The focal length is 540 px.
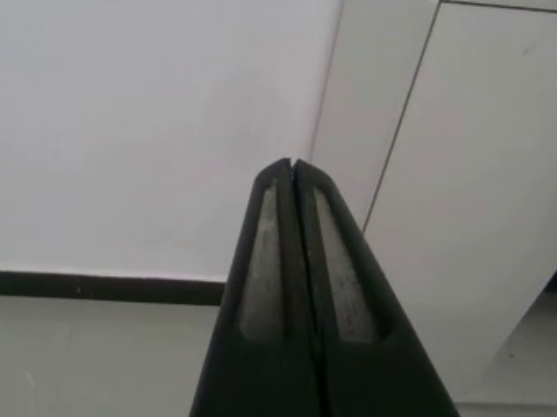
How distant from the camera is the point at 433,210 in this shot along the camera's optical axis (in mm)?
605

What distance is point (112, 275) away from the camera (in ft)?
3.465

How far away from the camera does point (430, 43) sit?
461mm

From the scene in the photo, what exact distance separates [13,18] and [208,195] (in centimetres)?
41.6

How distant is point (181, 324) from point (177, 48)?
0.573 metres

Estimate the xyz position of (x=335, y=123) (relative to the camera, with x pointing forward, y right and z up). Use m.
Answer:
(0.747, 0.077, 0.120)

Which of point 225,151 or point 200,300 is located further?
point 200,300

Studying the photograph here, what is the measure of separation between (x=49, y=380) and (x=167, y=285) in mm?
282

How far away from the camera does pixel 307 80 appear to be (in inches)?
32.08

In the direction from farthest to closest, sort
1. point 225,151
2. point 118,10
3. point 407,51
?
point 225,151, point 118,10, point 407,51

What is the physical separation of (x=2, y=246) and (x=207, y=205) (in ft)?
1.330

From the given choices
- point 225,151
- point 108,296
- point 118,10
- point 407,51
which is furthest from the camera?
point 108,296

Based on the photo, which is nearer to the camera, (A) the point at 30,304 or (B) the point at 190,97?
(B) the point at 190,97

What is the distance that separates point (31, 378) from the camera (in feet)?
3.148

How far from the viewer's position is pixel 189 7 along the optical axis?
0.728 metres

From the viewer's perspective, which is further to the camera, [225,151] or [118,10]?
[225,151]

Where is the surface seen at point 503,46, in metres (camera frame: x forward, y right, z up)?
(0.473, 0.197, 0.143)

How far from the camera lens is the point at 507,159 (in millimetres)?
564

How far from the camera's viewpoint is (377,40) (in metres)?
0.575

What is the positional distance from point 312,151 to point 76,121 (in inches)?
15.12

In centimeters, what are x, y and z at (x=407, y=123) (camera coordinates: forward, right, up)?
(51.6, 12.2, 8.2)

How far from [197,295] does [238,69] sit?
1.692 feet

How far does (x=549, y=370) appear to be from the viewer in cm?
101.0
